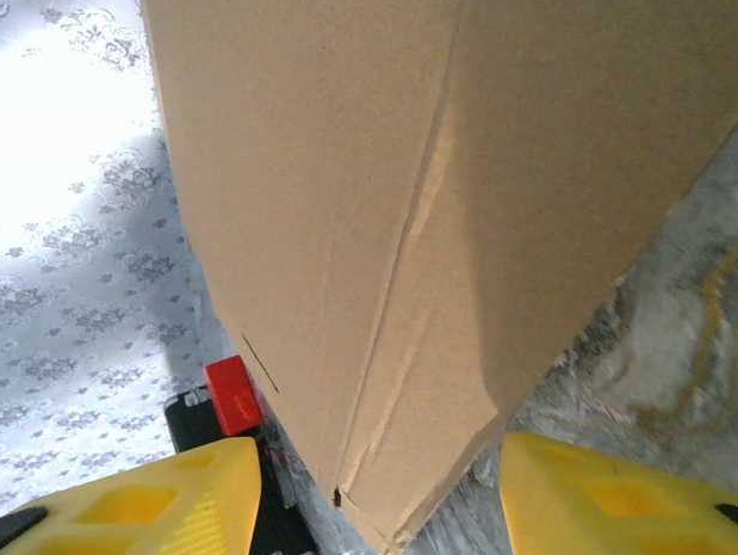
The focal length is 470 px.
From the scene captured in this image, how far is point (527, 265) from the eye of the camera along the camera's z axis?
9.2 cm

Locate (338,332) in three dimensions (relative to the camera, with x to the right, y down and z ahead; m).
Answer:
(-0.011, 0.019, 0.164)

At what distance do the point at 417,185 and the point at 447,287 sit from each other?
0.084 ft

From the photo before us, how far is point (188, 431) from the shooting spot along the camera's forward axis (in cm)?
40.9

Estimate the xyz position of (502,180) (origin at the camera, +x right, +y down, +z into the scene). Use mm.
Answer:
(26, -19, 92)

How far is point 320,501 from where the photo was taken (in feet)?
0.994

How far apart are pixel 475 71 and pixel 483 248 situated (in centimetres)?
3.6

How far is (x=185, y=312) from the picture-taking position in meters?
0.597

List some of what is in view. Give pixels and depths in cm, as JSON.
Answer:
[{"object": "paper box", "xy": [409, 209], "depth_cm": 11.7}]

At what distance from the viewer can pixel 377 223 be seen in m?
0.130

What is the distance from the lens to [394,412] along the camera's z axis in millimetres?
146

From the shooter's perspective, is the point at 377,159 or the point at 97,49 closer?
the point at 377,159

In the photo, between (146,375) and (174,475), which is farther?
(146,375)

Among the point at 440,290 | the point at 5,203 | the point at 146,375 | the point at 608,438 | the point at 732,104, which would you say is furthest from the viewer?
the point at 146,375

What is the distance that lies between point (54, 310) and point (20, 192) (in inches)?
5.79

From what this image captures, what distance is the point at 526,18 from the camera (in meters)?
0.079

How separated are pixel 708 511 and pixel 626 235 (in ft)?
0.135

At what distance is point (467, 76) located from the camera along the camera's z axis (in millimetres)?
93
